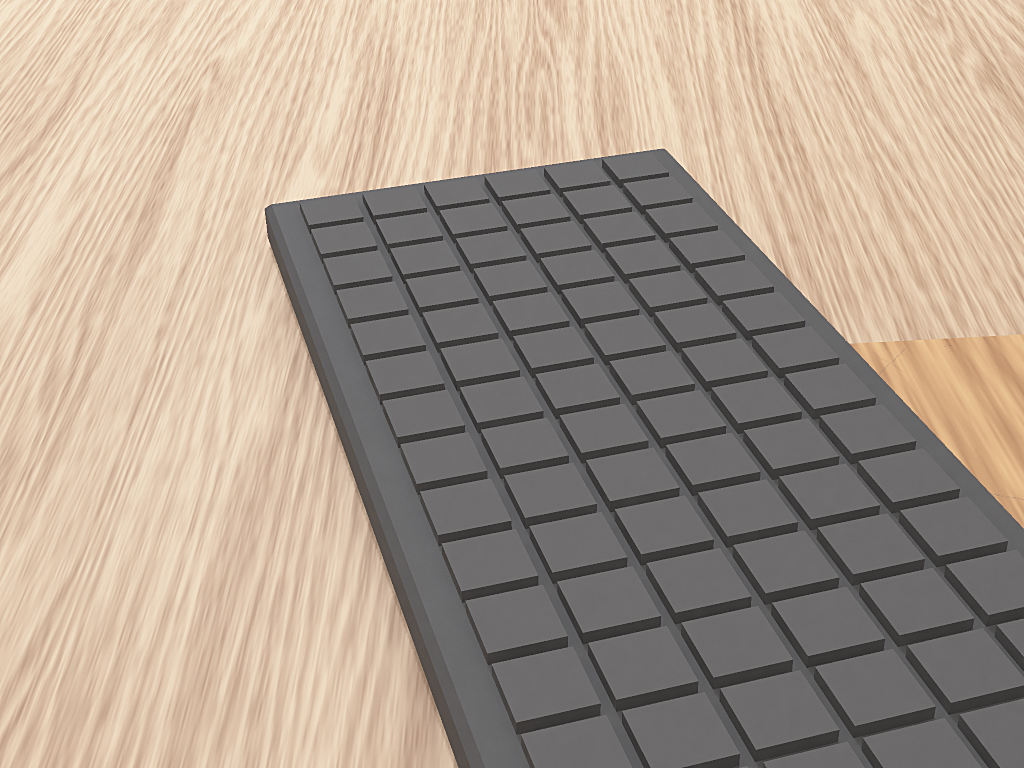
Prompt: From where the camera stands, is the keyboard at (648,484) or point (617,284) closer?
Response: It looks like the keyboard at (648,484) is nearer.

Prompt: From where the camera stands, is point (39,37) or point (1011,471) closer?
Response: It looks like point (1011,471) is nearer.

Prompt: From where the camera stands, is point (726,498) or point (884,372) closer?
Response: It looks like point (726,498) is nearer.

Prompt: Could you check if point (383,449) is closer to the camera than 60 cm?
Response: Yes.

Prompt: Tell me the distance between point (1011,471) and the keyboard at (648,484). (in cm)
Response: That's roughly 9.4 cm.

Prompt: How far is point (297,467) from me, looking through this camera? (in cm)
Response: Roughly 37.5 cm.

